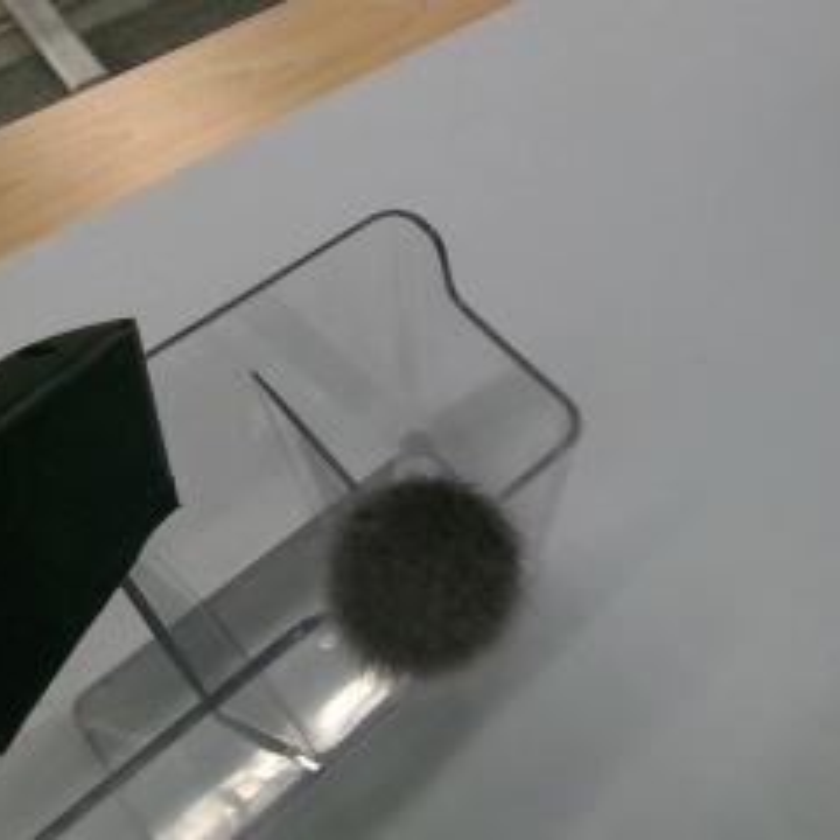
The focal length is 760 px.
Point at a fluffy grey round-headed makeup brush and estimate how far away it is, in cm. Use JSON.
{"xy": [428, 575], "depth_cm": 9.2}
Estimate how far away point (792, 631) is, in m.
0.218
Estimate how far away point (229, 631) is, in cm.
21.3
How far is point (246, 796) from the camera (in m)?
0.191
